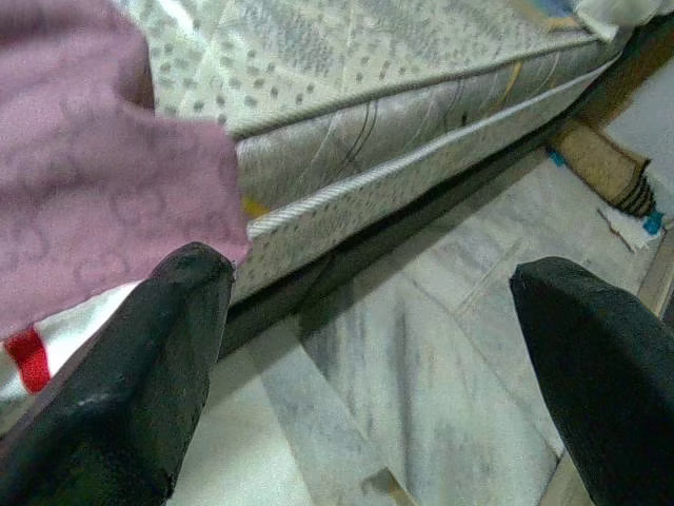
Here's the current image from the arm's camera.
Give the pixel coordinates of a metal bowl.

Not found.

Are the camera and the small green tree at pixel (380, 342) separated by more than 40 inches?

No small green tree in view.

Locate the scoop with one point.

Can't see any scoop.

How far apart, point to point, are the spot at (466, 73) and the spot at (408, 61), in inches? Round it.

4 inches.

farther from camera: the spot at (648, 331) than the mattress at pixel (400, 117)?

No.

